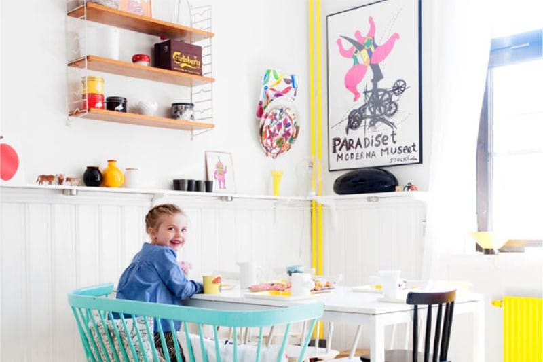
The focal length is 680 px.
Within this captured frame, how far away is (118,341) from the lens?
2.31m

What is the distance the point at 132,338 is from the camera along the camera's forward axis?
240 centimetres

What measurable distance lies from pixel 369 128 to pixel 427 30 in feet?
2.39

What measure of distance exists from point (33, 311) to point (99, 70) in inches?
51.4

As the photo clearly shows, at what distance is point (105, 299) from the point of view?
2363 mm

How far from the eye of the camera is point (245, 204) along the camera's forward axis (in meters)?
4.39

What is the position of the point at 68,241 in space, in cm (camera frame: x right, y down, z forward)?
(-103, 31, 349)

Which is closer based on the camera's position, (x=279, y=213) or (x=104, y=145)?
(x=104, y=145)

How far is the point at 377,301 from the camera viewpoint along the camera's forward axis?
2664 millimetres

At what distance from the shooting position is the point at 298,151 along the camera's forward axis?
4.84 meters

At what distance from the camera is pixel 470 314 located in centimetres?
372

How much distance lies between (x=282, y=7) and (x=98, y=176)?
1996mm

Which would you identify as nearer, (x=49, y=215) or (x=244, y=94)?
(x=49, y=215)

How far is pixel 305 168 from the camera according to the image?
15.8ft

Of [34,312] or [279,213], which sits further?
[279,213]

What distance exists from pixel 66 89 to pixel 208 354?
2016 mm

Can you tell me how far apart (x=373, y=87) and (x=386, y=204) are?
31.1 inches

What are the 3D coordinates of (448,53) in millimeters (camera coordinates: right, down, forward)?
(1059, -757, 4086)

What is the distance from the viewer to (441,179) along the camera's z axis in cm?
405

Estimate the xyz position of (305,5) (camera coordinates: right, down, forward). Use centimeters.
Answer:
(25, -127, 496)

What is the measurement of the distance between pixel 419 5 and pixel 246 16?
1.13 m
